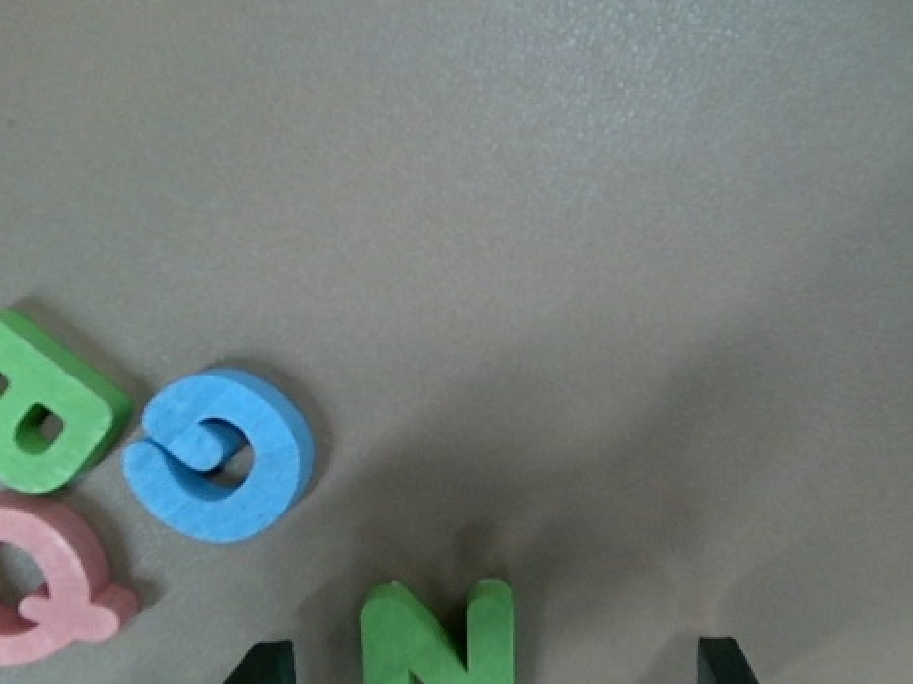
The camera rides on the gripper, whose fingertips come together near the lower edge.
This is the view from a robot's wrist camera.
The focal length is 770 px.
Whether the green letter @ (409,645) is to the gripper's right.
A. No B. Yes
A.
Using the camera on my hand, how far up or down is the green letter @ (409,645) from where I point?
1.1 centimetres up
